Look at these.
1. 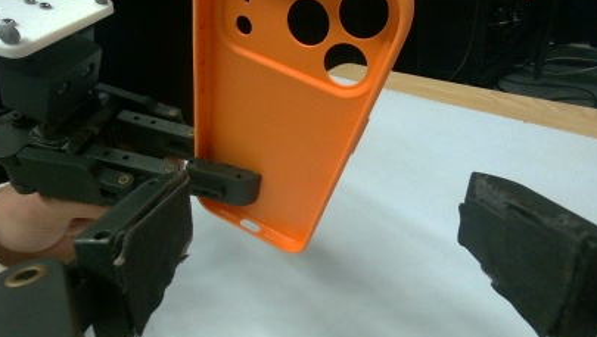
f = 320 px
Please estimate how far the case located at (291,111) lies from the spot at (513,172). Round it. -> Taking depth into account, the case located at (291,111) and the spot at (513,172) are 0.29 m apart.
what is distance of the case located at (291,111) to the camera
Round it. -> The case located at (291,111) lies at roughly 0.14 m from the camera.
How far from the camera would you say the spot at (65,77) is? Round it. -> From the viewpoint of this photo, the spot at (65,77) is 0.15 m away.
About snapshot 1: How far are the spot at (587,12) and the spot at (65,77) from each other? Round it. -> distance from the spot at (587,12) to the spot at (65,77) is roughly 2.26 m
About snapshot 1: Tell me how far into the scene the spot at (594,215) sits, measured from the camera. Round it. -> The spot at (594,215) has a depth from the camera of 0.27 m.
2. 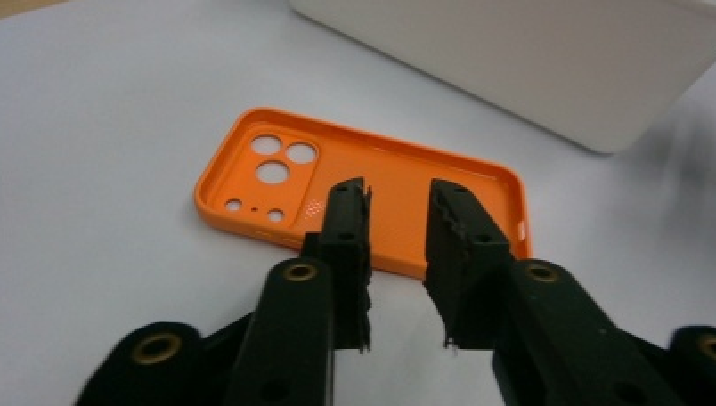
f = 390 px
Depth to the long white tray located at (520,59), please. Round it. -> The long white tray located at (520,59) is at a depth of 0.22 m.
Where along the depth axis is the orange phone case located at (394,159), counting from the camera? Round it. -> The camera's distance to the orange phone case located at (394,159) comes out to 0.21 m.
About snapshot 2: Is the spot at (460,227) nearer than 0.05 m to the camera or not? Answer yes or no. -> No.
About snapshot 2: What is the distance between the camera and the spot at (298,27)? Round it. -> Seen from the camera, the spot at (298,27) lies at a depth of 0.29 m.
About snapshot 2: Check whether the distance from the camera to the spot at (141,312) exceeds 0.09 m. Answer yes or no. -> Yes.
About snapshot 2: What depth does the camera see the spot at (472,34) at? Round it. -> The photo places the spot at (472,34) at a depth of 0.23 m.
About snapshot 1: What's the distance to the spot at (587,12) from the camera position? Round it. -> The scene depth at the spot at (587,12) is 1.63 m.
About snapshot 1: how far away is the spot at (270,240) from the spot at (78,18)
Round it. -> Straight-line distance, the spot at (78,18) to the spot at (270,240): 0.15 m.
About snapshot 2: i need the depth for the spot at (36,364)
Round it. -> The scene depth at the spot at (36,364) is 0.13 m.
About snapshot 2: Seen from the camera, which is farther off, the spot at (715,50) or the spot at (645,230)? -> Given the spot at (715,50) and the spot at (645,230), the farther one from the lens is the spot at (645,230).
